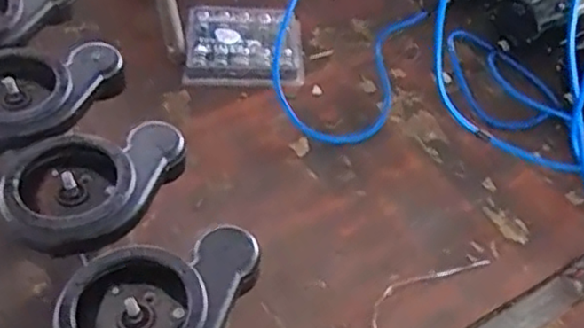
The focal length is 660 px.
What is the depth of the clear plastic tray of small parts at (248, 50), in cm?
95.6
